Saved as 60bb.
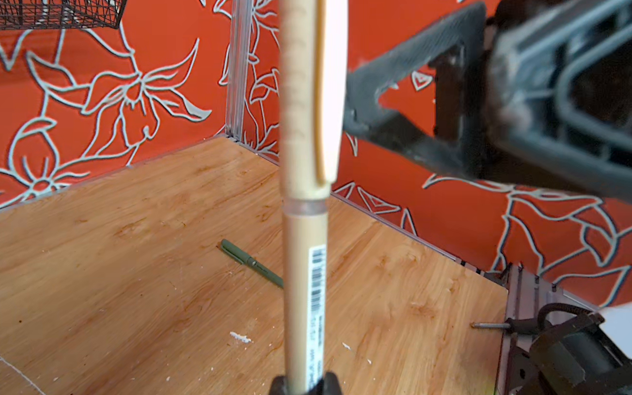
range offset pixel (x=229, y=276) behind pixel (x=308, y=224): 41 centimetres
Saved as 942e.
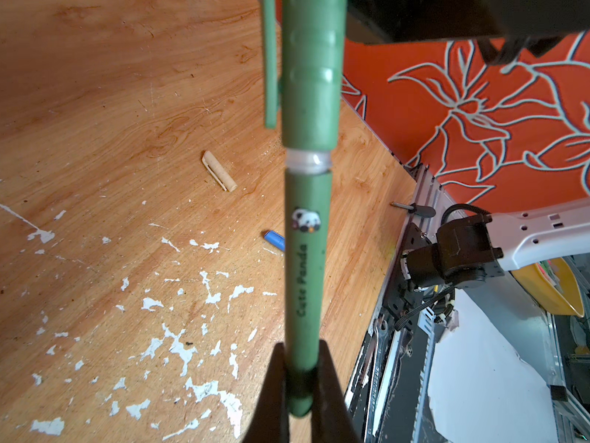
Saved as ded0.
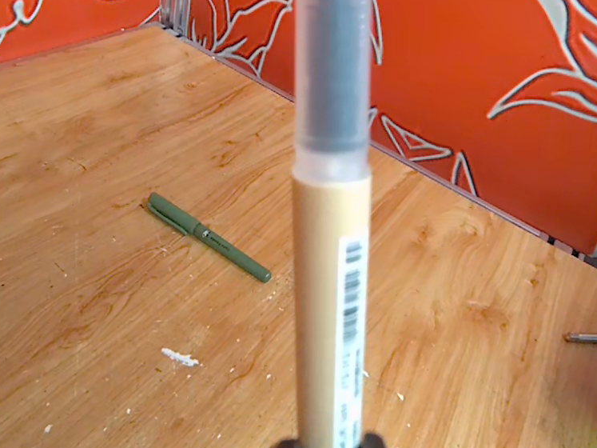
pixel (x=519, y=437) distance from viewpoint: 42 centimetres
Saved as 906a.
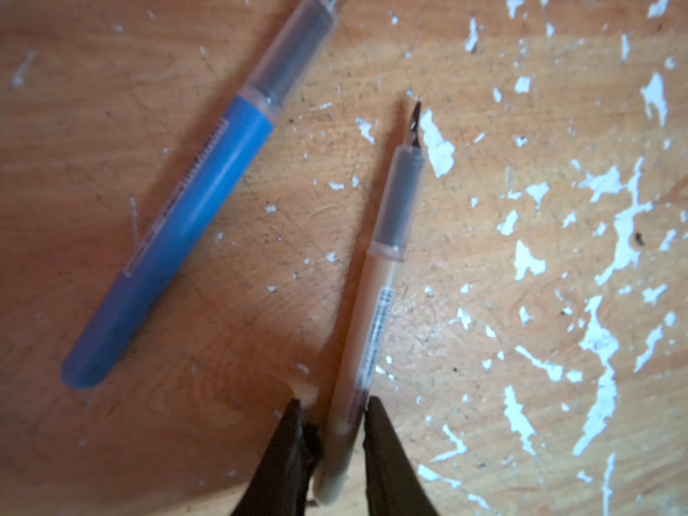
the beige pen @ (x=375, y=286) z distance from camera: 9 centimetres
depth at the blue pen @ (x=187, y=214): 7 centimetres
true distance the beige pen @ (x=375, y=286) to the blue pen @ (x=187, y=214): 6 centimetres
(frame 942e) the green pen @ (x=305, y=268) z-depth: 6 centimetres
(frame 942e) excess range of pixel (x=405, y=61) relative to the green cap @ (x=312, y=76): 49 centimetres
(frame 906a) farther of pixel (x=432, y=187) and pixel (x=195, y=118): Pixel (x=432, y=187)
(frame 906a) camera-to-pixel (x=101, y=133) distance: 7 centimetres
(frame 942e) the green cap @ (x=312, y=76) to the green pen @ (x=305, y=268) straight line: 4 centimetres
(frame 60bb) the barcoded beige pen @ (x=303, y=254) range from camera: 7 centimetres
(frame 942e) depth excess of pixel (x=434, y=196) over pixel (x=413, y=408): 26 centimetres
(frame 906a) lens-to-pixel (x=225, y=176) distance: 7 centimetres
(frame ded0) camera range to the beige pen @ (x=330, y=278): 8 centimetres
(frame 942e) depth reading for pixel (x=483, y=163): 58 centimetres
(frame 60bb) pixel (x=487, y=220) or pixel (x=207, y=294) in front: Pixel (x=207, y=294)
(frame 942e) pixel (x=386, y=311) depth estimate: 40 centimetres
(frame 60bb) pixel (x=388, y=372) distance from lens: 41 centimetres
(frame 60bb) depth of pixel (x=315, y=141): 7 centimetres
